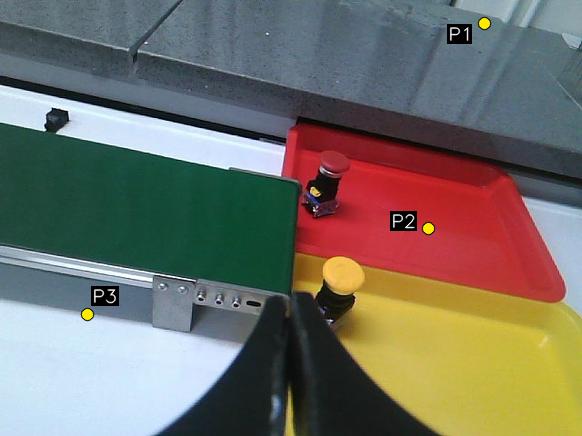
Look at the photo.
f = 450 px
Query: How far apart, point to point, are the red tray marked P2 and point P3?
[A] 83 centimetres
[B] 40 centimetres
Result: B
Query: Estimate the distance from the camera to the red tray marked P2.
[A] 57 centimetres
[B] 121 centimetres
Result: A
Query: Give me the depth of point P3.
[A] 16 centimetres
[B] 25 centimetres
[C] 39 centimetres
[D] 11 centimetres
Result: C
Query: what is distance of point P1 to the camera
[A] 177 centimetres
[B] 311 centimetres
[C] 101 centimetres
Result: C
